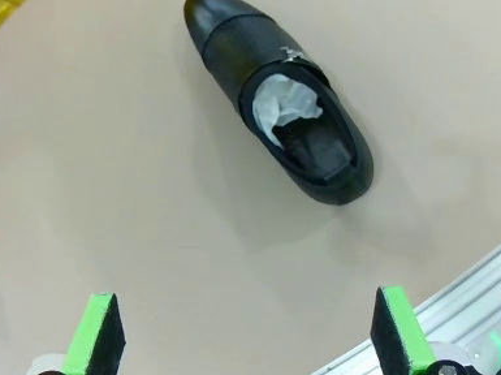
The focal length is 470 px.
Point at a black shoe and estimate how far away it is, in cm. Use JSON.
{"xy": [245, 48], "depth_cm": 42.6}
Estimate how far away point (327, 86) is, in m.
0.398
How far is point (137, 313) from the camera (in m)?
0.499
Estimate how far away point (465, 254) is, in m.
0.416
